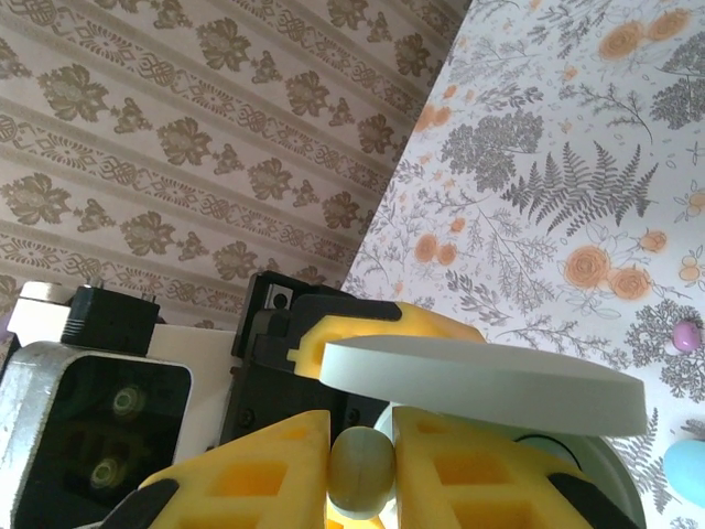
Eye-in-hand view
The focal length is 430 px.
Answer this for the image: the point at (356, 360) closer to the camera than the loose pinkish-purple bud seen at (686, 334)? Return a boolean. true
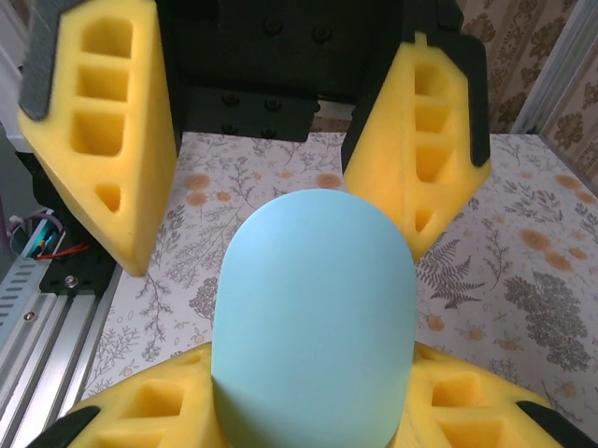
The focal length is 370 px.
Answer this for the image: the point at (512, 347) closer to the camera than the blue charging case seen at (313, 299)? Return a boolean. false
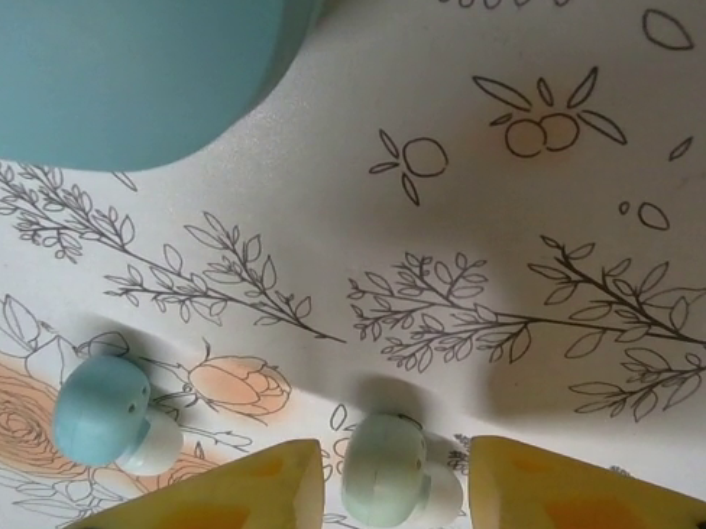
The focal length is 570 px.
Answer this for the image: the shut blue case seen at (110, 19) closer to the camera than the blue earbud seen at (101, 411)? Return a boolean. true
